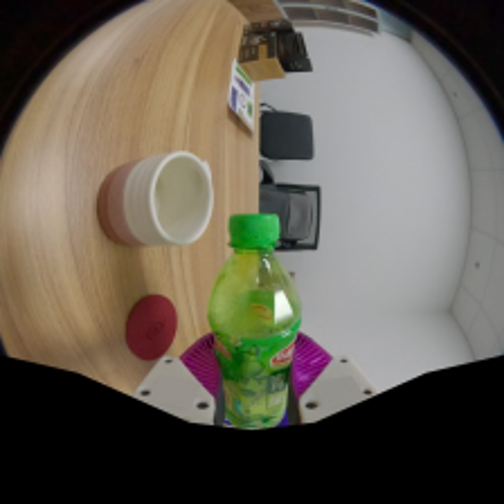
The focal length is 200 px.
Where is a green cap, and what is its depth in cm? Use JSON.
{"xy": [255, 228], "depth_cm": 9.5}
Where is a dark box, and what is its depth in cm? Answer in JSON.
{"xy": [295, 214], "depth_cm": 106.1}
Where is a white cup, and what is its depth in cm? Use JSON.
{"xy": [163, 196], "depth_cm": 18.6}
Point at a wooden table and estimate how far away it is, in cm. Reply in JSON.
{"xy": [124, 113], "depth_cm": 12.6}
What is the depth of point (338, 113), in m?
1.174
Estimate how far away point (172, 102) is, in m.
0.181
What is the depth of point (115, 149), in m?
0.134
